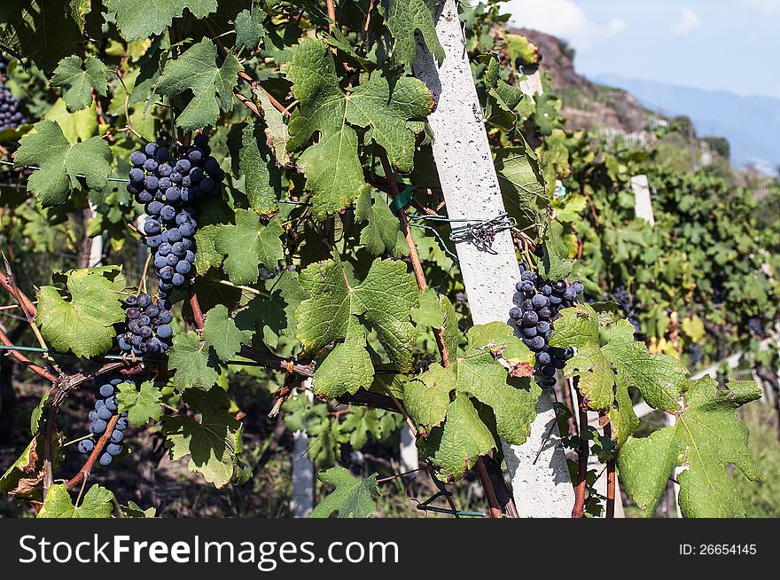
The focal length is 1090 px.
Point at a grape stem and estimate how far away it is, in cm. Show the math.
Location: (438, 331)
Opposite edges: (379, 147), (496, 514)
Apparent span = √((496 − 379)² + (514 − 147)²) = 385 px
True span ≈ 43.0 cm
Distance from the camera = focal length × true span / apparent span = 1090 × 43.0 / 385 = 121.7 cm
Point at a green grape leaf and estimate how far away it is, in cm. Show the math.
Location: (343, 121)
Opposite edges: (327, 47), (348, 205)
Apparent span = √((348 − 327)² + (205 − 47)²) = 159 px
True span ≈ 16.3 cm
Distance from the camera = focal length × true span / apparent span = 1090 × 16.3 / 159 = 111.7 cm
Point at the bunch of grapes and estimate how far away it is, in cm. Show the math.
Location: (174, 204)
Opposite edges: (165, 298), (175, 151)
Apparent span = √((175 − 165)² + (298 − 151)²) = 147 px
True span ≈ 16.3 cm
Distance from the camera = focal length × true span / apparent span = 1090 × 16.3 / 147 = 120.9 cm
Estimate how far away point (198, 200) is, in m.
1.222
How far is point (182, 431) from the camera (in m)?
1.337
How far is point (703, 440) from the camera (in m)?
1.175
